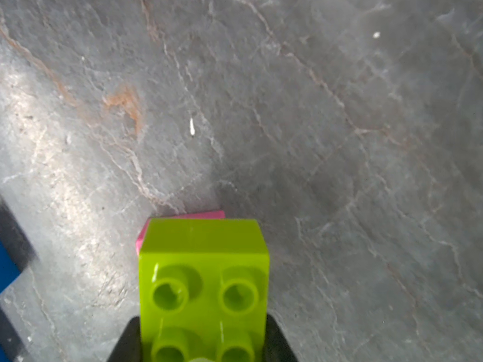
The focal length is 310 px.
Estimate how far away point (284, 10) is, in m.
0.109
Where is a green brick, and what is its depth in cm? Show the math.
Position in the image: (201, 258)
Endpoints: (140, 325), (265, 325)
Span in pixels = 265 - 140 = 125 px
Physical span ~ 3.1 cm
Distance from the camera = focal length * physical span / span in pixels = 310 * 3.1 / 125 = 7.7 cm
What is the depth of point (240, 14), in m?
0.110
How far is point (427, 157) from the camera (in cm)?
11.6
